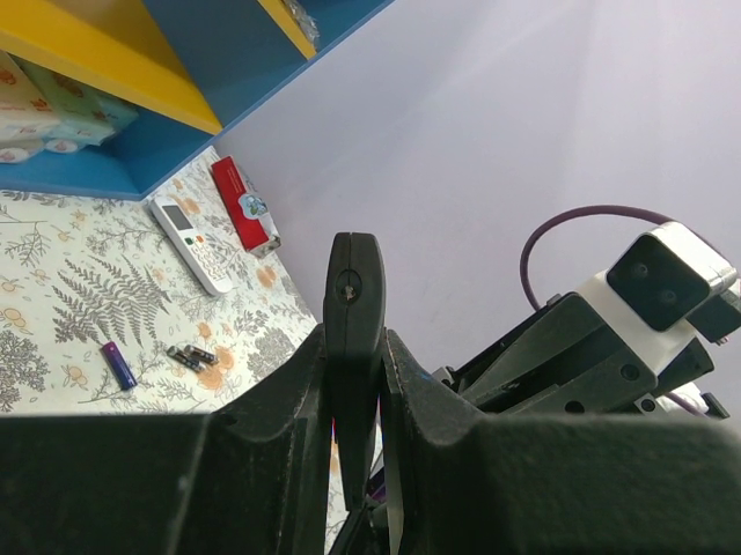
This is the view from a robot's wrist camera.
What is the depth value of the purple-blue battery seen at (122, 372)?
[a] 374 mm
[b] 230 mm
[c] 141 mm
a
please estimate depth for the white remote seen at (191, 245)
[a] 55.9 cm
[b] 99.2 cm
a
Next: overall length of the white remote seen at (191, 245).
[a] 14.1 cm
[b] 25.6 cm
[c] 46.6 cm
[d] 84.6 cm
a
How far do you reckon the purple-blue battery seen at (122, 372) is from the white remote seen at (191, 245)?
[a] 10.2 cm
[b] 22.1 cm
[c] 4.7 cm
b
